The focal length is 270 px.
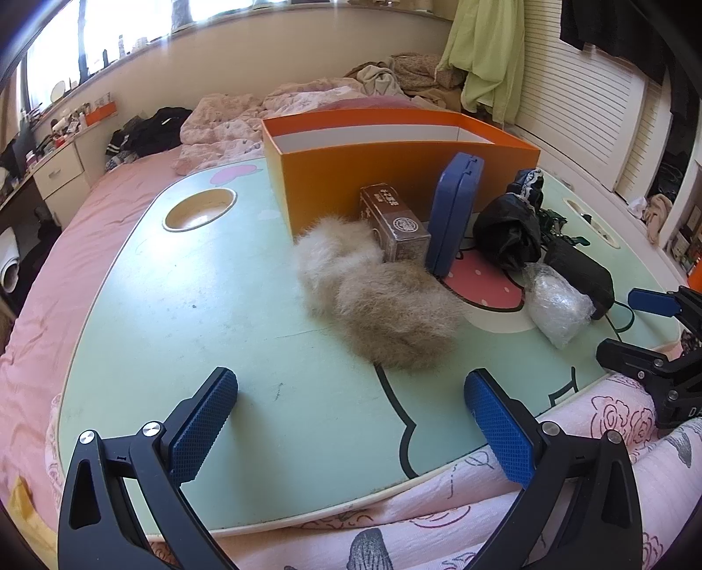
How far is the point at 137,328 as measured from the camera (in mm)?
133

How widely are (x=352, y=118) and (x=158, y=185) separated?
28.81 inches

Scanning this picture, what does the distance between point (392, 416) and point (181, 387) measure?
0.101 metres

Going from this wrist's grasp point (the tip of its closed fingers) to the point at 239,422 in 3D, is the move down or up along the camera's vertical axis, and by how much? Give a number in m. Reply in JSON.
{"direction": "down", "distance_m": 0.021}

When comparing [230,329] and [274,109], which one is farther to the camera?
[274,109]

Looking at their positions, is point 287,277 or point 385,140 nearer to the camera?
point 287,277

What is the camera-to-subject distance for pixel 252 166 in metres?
0.290

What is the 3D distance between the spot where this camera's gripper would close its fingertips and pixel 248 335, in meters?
0.054

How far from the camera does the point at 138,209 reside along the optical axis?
55.8cm

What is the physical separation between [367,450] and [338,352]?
0.157ft

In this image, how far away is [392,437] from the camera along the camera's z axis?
0.323 feet

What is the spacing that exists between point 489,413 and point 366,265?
8.2 centimetres

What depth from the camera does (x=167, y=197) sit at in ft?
0.835

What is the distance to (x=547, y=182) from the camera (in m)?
0.301

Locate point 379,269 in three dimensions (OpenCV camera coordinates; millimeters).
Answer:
(13, -11, 118)

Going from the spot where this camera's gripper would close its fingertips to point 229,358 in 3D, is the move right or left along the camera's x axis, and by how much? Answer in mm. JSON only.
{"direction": "left", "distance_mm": 59}

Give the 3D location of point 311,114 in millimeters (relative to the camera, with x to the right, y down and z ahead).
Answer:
(-38, -178, 224)

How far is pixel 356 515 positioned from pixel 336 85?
4.268 feet

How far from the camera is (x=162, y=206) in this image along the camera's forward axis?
24.1 cm

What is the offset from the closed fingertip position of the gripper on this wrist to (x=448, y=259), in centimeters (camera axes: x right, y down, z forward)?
(5.8, -5.5, 1.8)

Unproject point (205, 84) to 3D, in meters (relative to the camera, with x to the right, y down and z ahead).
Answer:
(-0.685, -0.996, 0.853)

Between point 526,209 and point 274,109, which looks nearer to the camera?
point 526,209

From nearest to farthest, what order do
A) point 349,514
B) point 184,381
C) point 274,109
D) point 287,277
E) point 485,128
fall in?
1. point 349,514
2. point 184,381
3. point 287,277
4. point 485,128
5. point 274,109

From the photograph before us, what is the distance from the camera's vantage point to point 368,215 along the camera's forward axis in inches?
5.89

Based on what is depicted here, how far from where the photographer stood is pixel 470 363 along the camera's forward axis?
0.120m

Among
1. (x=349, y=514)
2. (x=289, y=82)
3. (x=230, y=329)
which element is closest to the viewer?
(x=349, y=514)

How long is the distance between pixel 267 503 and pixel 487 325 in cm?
13.7
